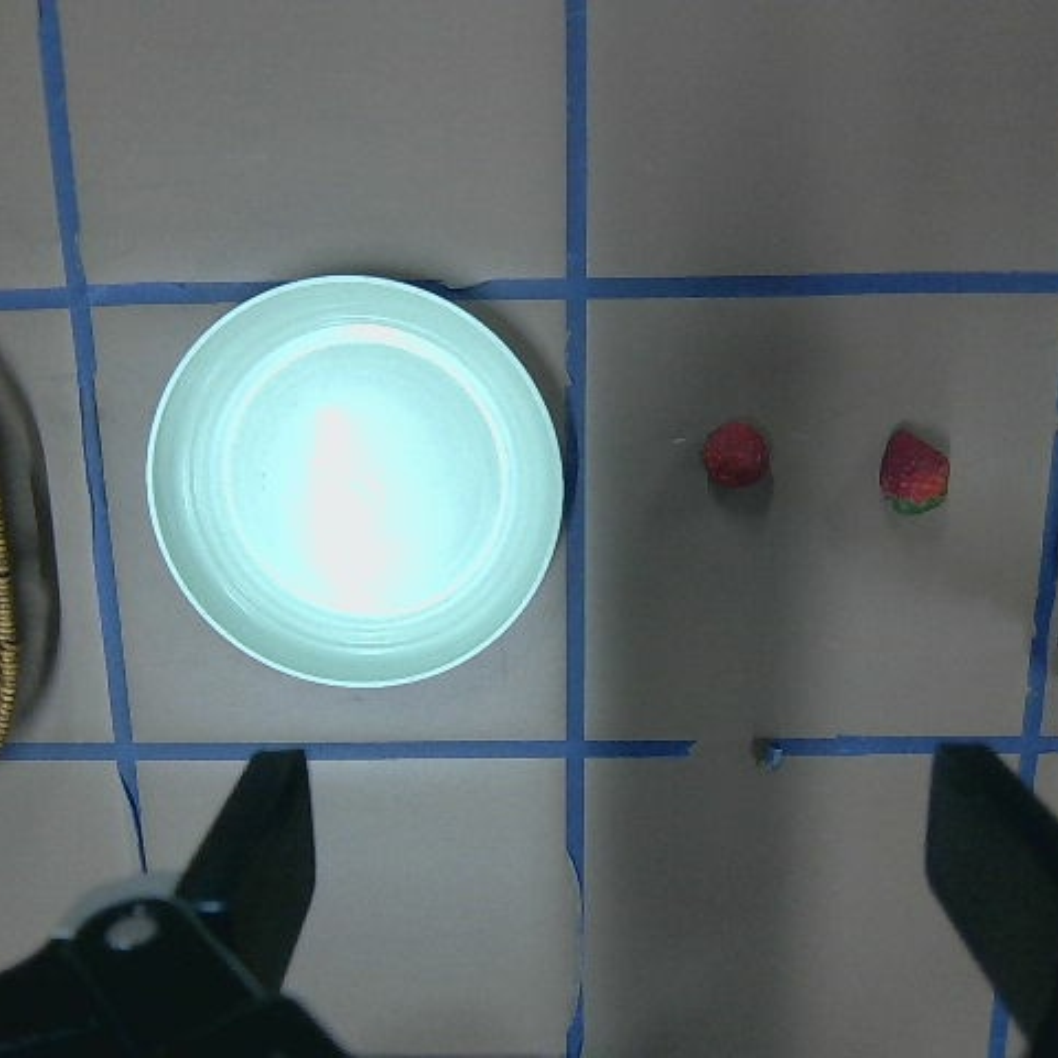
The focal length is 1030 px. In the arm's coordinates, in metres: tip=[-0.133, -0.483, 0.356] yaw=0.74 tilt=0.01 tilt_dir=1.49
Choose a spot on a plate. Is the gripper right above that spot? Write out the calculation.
Plate: at (355, 483)
Going straight down, the gripper lands at: (578, 463)
Offset right in the picture ≈ -0.108 m
Offset up in the picture ≈ -0.008 m
Picture right, in the arm's axes = (cos(yaw), sin(yaw)) = (cos(0.74), sin(0.74)) = (0.738, 0.674)
Picture up, in the arm's axes = (-sin(yaw), cos(yaw)) = (-0.674, 0.738)
Move = offset right · picture right + offset up · picture up = -0.108 · (0.738, 0.674) + (-0.008) · (-0.674, 0.738) = (-0.074, -0.079) m
Goal = tip + move = (-0.133, -0.483) + (-0.074, -0.079) = (-0.207, -0.562) m
Length of the move = √((-0.074)² + (-0.079)²) = 0.108 m
Lined up (within 0.02 m)? 0.108 ≥ 0.02, so no
